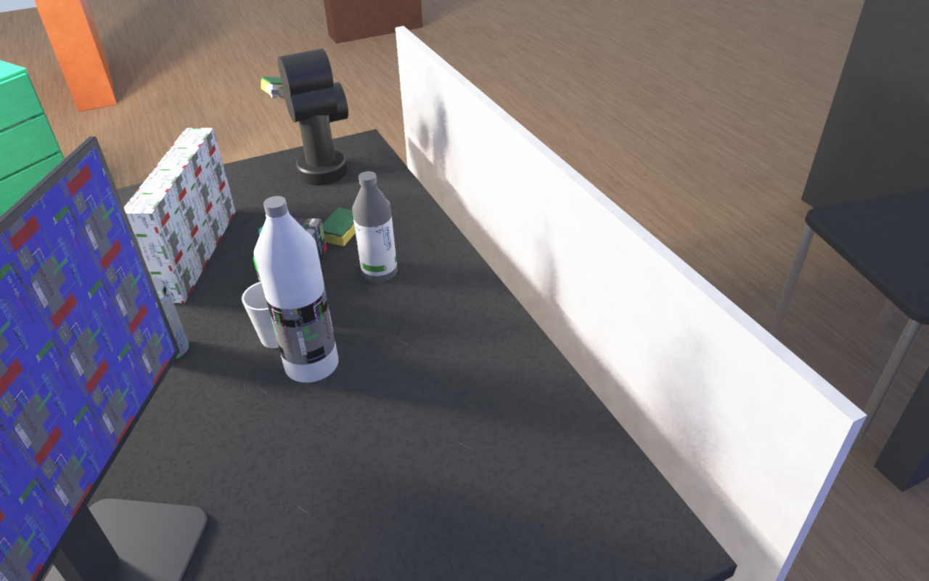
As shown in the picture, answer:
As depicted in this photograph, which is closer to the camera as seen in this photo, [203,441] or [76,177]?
[76,177]

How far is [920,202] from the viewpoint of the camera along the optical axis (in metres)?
1.829

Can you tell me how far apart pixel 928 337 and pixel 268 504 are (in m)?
1.998

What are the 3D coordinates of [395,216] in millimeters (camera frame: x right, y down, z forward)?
(-145, -157, 1504)

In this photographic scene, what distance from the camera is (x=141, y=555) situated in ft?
2.962

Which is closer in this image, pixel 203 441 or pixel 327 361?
pixel 203 441

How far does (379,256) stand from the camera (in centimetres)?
129.6

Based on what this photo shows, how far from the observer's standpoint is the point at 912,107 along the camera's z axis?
2.183m

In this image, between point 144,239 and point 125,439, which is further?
point 144,239

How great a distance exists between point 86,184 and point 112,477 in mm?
450

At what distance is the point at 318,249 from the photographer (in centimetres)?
136.9

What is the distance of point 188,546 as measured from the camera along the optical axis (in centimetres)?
91.0

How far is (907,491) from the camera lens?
67.08 inches

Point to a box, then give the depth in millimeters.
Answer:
(182, 211), 1285 millimeters

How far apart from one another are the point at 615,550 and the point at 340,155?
1.086m

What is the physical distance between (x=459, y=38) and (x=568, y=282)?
124.77 inches

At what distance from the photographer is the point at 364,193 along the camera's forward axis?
123.3 cm

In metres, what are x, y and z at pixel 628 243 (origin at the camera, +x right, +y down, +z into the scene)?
(0.240, -0.068, 1.043)
